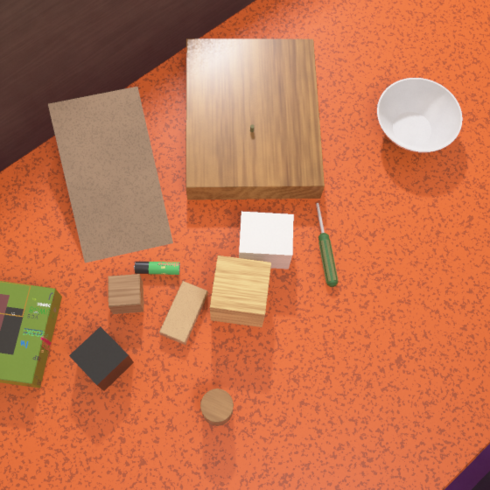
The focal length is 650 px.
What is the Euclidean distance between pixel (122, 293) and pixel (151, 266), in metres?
0.05 meters
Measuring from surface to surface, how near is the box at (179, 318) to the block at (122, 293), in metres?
0.03 meters
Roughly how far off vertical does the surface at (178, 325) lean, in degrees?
90 deg
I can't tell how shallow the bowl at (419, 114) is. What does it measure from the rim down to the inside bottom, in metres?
0.03 meters
